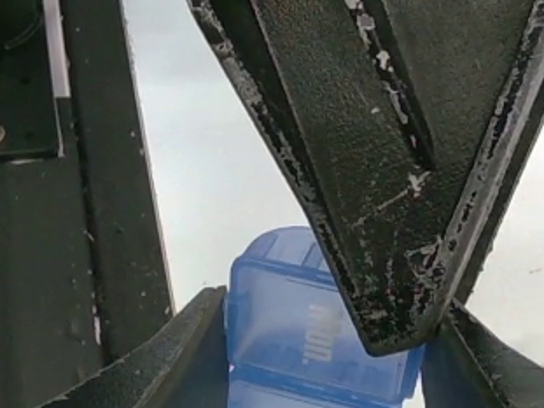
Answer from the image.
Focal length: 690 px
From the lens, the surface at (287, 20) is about 11.9 cm away.
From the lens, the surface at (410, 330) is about 12.3 cm away.
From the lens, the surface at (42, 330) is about 36.8 cm away.
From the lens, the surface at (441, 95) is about 11.1 cm away.
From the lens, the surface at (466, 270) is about 12.1 cm away.
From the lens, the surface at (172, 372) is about 9.5 cm away.
